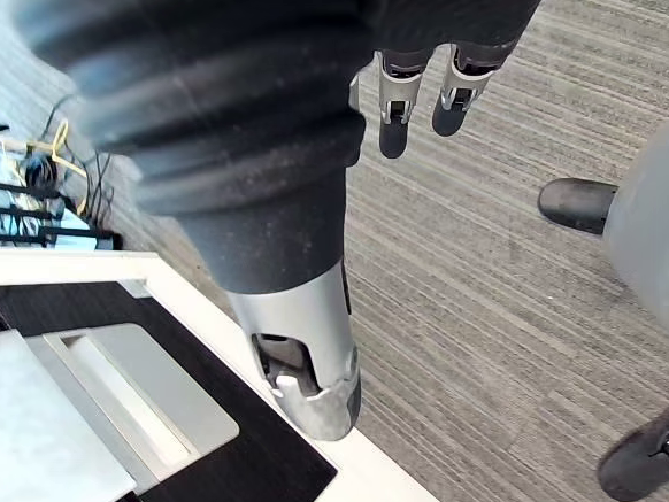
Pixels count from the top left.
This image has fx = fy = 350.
Tell me the distance from the viewpoint to the dishwasher located at (92, 400). (in m) Roughly is fine.
Maybe 0.48 m.
Which one is less deep in the scene, point (46, 203) or point (323, 500)?
Going with point (323, 500).
What's the length of the vector from point (439, 336) to the dishwasher located at (92, 400) in m? Roughly is fine.
Around 0.54 m.
